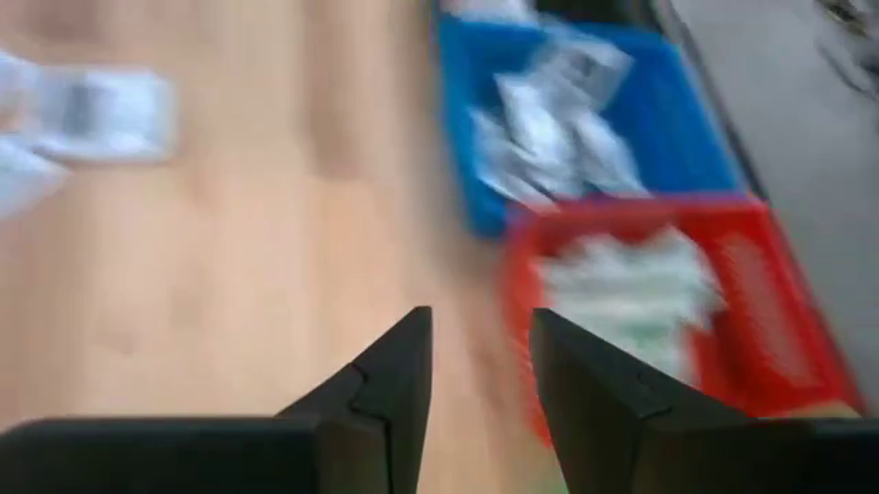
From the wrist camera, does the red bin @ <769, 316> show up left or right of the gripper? right
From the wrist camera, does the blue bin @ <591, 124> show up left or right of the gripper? right
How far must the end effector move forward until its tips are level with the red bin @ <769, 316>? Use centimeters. about 11.0cm
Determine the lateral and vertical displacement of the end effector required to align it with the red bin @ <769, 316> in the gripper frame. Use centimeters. right by 16.3cm, down by 5.9cm
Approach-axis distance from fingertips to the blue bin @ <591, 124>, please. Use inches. about 7.4in
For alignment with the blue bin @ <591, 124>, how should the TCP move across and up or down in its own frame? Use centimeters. right by 8.2cm, up by 3.1cm
